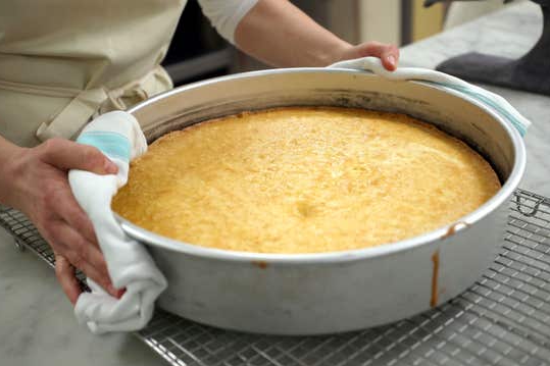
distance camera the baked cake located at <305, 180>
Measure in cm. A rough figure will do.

89 cm.

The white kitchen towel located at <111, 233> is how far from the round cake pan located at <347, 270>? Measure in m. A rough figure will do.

0.18 m.

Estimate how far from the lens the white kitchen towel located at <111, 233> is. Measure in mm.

738 mm.

